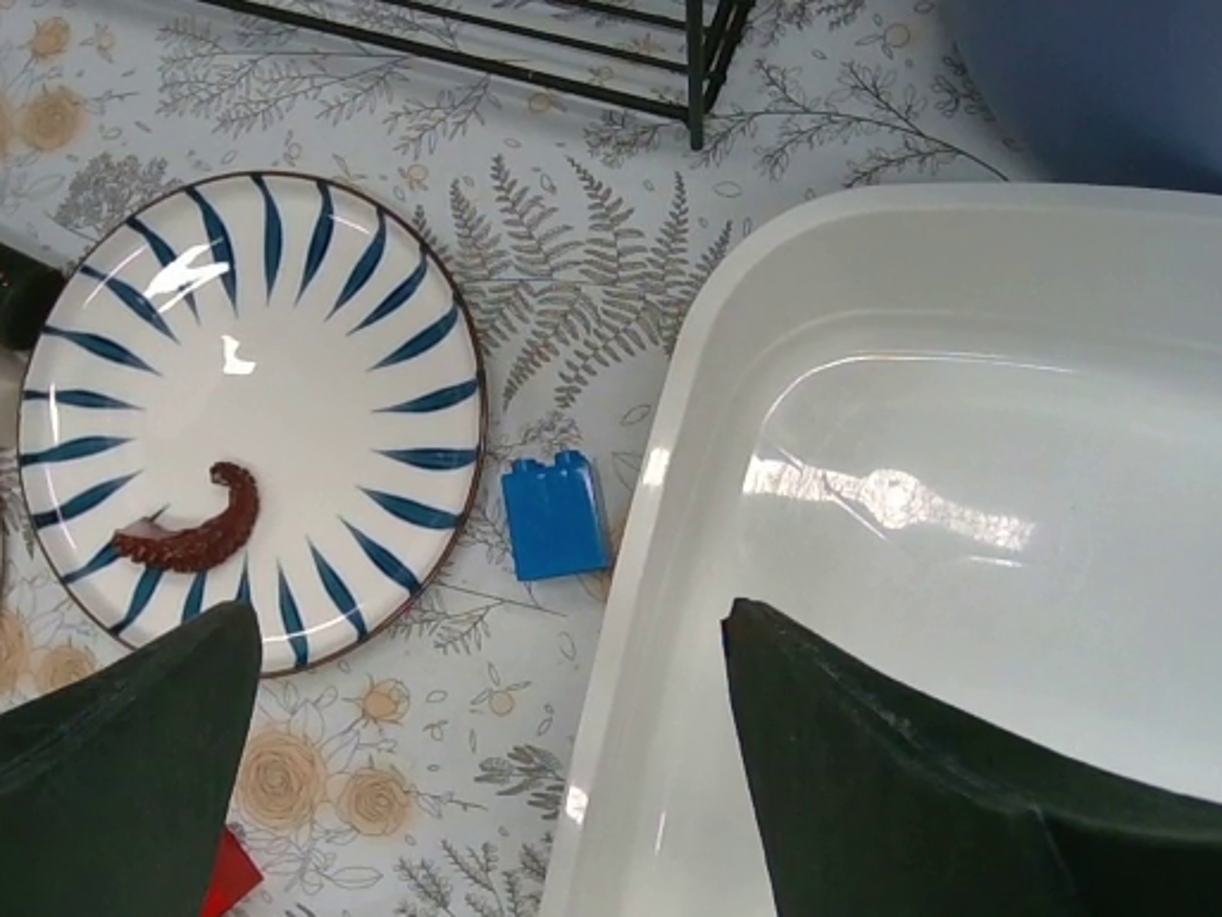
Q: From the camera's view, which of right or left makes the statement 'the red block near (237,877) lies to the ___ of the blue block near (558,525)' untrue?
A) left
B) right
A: B) right
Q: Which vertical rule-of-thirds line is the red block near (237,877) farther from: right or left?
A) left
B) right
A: B) right
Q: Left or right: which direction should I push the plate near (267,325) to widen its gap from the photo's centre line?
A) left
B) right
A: A) left
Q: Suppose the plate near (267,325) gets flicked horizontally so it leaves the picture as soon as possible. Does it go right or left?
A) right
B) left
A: B) left
